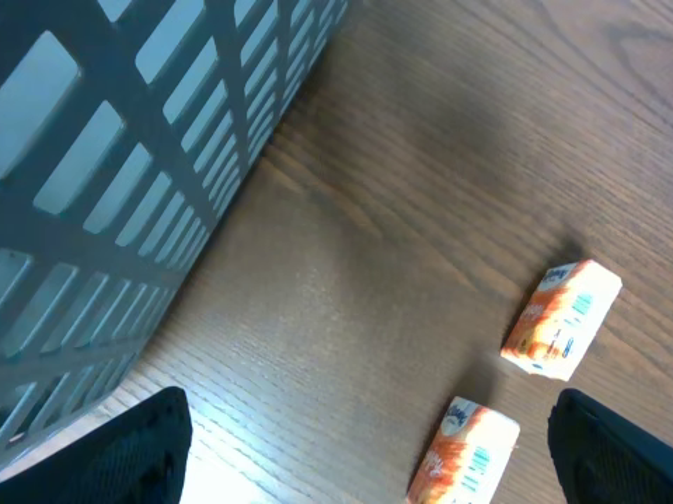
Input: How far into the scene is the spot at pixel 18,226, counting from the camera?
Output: approximately 9.0 centimeters
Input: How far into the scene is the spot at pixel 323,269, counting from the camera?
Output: approximately 31.4 centimeters
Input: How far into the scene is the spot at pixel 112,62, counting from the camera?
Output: approximately 8.9 centimeters
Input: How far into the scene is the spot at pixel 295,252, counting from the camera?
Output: approximately 31.5 centimeters
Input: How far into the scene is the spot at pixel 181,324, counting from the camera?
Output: approximately 30.3 centimeters
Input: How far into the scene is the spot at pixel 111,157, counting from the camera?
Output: approximately 10.8 centimeters
